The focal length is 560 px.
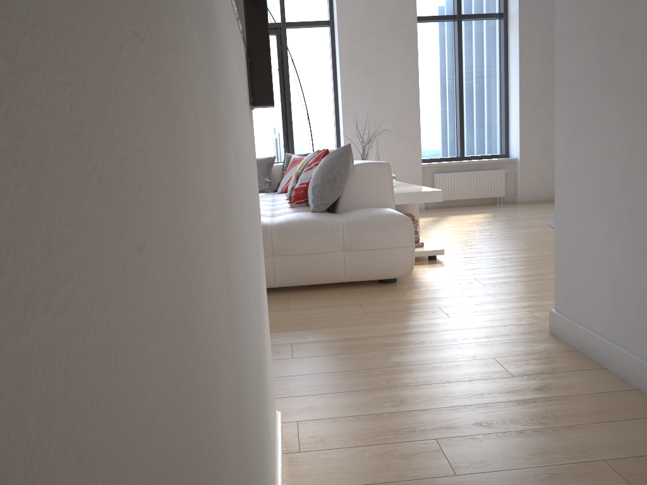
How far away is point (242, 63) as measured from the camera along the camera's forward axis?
43.4 inches

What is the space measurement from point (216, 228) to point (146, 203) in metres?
0.23

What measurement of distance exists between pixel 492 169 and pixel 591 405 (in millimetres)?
6141

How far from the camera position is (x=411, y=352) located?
87.3 inches

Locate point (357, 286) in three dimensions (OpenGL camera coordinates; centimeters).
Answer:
(21, -26, -336)

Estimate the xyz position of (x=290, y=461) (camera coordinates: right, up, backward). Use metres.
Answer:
(-0.09, -0.58, -1.47)

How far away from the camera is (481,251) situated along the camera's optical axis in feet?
13.9

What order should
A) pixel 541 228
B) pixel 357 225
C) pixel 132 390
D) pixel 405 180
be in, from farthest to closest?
pixel 405 180 → pixel 541 228 → pixel 357 225 → pixel 132 390

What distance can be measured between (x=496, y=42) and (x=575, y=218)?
243 inches

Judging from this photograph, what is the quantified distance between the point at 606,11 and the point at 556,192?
2.26 ft

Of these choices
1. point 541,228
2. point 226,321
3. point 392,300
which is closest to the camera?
point 226,321

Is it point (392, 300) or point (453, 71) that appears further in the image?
point (453, 71)

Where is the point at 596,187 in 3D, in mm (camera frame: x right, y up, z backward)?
(952, 193, -1956)

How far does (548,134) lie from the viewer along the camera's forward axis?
24.0 ft

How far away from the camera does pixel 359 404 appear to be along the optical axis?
1.78m

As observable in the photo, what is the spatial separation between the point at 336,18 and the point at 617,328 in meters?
5.96

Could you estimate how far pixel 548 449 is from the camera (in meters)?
1.45

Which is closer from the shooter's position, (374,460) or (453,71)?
(374,460)

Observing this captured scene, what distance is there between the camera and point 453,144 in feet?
25.2

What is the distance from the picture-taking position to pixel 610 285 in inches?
75.3

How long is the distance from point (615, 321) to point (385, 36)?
19.0 ft

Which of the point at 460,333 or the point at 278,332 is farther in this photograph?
the point at 278,332

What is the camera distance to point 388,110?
709cm
